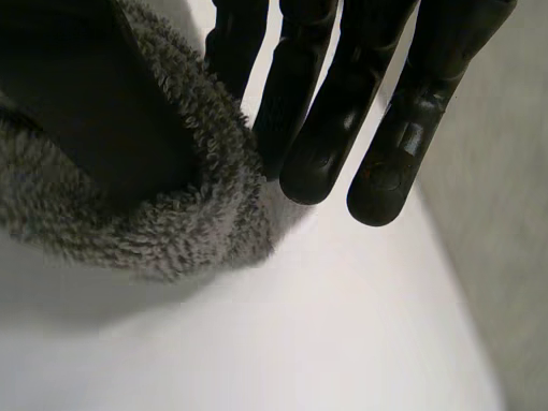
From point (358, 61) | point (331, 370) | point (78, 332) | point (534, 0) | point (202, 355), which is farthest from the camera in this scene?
point (534, 0)

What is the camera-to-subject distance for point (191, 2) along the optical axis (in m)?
0.309

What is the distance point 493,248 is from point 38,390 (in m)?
0.611

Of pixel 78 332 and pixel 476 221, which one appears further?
pixel 476 221

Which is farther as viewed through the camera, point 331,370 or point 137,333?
point 331,370

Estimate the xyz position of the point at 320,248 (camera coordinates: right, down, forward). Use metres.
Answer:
(0.036, 0.034, 0.335)

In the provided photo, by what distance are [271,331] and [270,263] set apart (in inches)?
1.73

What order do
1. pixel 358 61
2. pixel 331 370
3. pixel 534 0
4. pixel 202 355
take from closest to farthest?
pixel 358 61 → pixel 202 355 → pixel 331 370 → pixel 534 0

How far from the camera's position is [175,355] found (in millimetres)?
193

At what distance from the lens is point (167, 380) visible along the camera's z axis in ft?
0.606

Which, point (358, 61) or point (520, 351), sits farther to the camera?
point (520, 351)

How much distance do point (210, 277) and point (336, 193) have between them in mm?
198

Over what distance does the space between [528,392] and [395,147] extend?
652 mm

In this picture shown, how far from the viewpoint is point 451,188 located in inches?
24.78

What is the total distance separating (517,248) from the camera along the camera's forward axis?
59.7cm

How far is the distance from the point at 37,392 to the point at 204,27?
26.6cm

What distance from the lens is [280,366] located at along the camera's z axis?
250 mm

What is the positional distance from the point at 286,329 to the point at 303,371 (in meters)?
0.028

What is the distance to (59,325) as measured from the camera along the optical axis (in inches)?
6.11

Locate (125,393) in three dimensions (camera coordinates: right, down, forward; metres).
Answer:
(-0.061, 0.077, 0.167)

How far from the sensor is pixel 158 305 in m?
0.196

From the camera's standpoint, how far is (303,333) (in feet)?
0.916

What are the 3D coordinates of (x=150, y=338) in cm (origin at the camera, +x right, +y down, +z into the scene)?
(-5.5, 6.0, 18.6)
